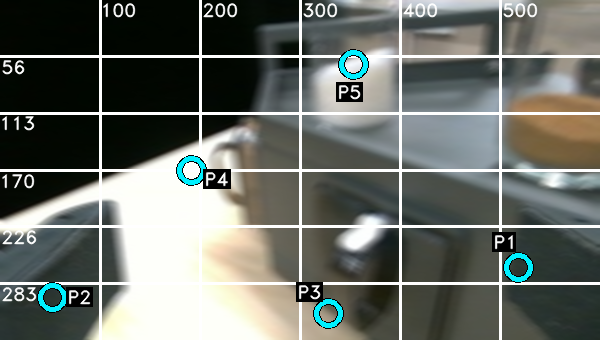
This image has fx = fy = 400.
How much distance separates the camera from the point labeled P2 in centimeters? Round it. 6 cm
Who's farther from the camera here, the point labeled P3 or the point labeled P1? the point labeled P3
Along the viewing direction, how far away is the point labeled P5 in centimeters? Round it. 24 cm
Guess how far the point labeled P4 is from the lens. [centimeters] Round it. 51 cm
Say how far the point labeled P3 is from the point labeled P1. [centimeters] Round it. 22 cm
